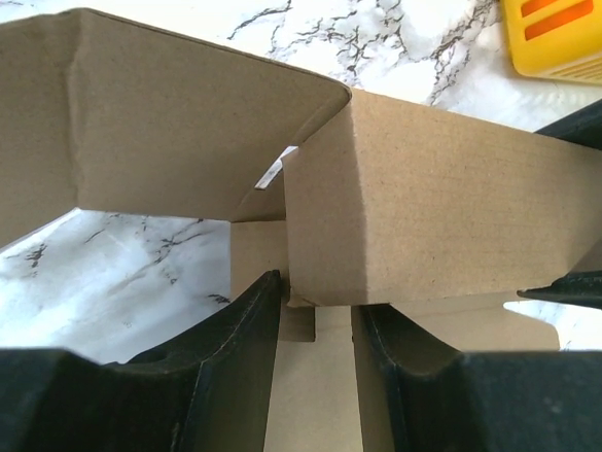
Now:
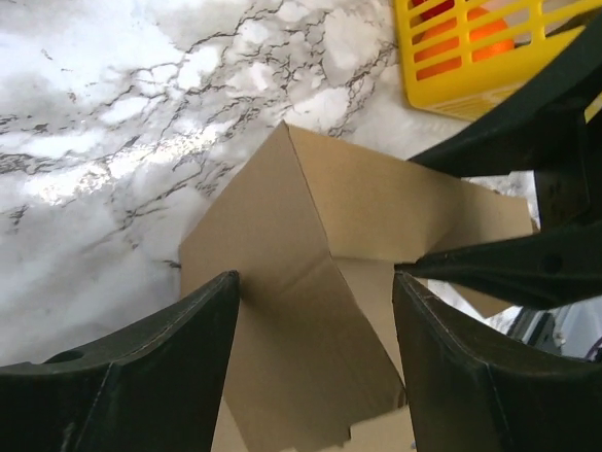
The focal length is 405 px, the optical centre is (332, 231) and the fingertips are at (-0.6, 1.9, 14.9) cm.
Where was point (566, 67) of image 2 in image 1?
out of view
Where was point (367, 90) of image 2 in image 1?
[460, 60]
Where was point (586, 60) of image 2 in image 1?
out of view
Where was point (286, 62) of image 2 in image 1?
[354, 36]
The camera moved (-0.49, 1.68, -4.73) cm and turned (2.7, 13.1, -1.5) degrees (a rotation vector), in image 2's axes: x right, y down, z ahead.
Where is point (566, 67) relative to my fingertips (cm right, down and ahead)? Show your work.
In image 1: out of view, so can't triangulate
Depth ≈ 16.0 cm
Right of the camera ≈ 9.4 cm
Down from the camera ≈ -6.6 cm
Offset = (right, down, depth) - fingertips = (9.4, -6.6, 16.0) - (-0.6, 1.9, 14.9) = (10.0, -8.5, 1.1) cm
Between the fingers? no
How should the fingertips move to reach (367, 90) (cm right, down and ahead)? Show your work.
In image 1: (460, 60)
Lens distortion: small
Corrected for the turn = (460, 60) rotated by (-2.7, -13.1, 1.5) degrees = (366, 91)
Shift in x = 366 - 367 = -1 px, too small to triangulate
Depth ≈ 30.9 cm
Right of the camera = (x - centre x) × depth / focal length = (367 - 332) × 30.9 / 405 = 2.7 cm
Down from the camera = (y - centre y) × depth / focal length = (90 - 231) × 30.9 / 405 = -10.8 cm
Offset = (right, down, depth) - fingertips = (2.7, -10.8, 30.9) - (-0.6, 1.9, 14.9) = (3.3, -12.7, 16.0) cm
Between the fingers? no
